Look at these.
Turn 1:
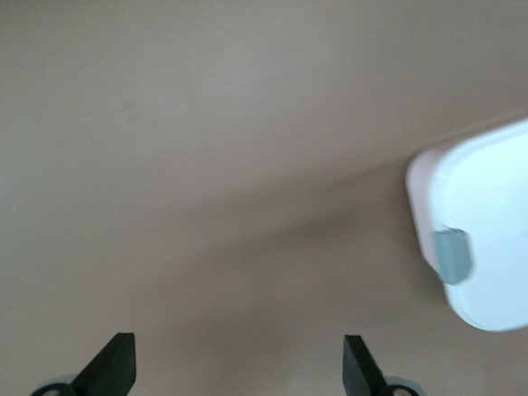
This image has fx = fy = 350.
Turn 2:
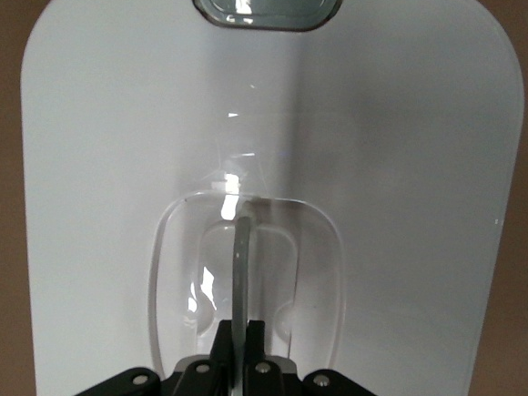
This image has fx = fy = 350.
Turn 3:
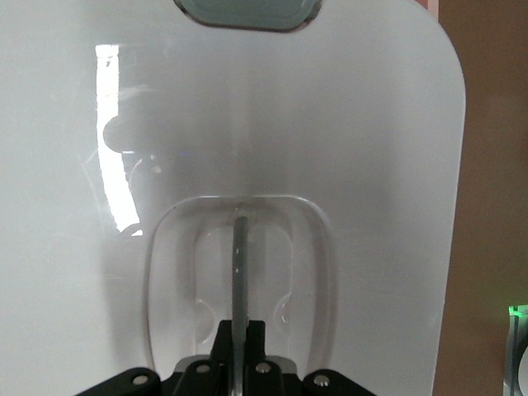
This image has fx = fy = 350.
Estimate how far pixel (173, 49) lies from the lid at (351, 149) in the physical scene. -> ~0.130 m.
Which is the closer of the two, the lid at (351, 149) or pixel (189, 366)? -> Pixel (189, 366).
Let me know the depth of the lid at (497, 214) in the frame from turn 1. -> ~0.396 m.
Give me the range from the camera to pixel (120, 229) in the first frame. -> ~0.545 m.
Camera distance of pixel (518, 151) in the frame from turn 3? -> ~0.427 m.
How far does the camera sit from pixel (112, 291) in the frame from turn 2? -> ~0.192 m.
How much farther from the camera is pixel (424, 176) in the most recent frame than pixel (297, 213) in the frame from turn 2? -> 0.064 m.
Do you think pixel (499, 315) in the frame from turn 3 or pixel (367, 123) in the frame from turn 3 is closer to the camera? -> Pixel (367, 123) in the frame from turn 3.
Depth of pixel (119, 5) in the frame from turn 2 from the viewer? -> ~0.169 m.
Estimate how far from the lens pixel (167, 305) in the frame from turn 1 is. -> ~0.572 m.
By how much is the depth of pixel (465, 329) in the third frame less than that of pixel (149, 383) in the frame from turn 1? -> 0.151 m.
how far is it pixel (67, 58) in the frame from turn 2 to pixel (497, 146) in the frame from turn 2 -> ~0.223 m.
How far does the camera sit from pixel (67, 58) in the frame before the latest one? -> ~0.173 m.
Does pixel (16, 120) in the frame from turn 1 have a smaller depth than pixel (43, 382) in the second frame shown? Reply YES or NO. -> NO.
